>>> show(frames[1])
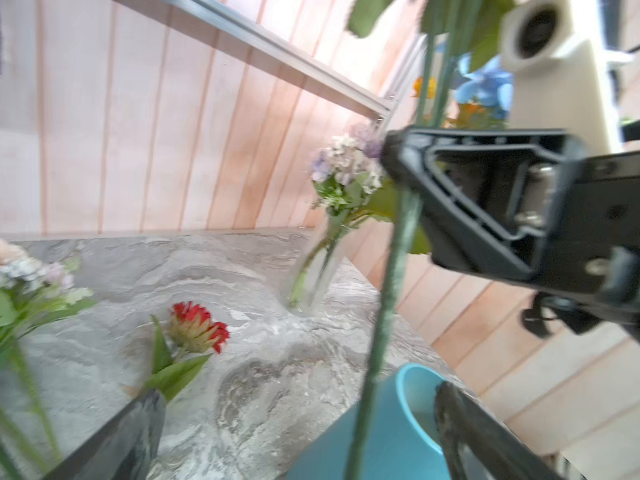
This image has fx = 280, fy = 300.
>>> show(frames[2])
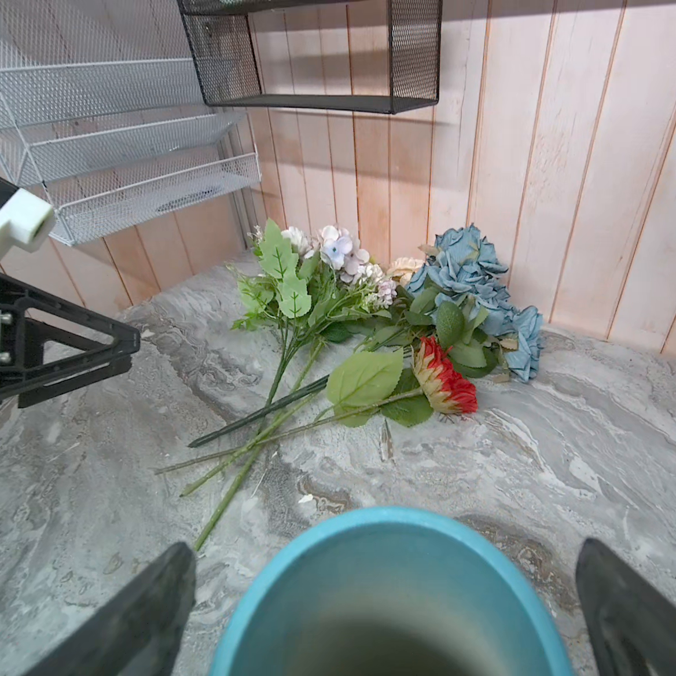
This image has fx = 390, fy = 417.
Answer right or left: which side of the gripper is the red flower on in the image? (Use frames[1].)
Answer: left
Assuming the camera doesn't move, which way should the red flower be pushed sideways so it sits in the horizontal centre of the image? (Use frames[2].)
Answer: left
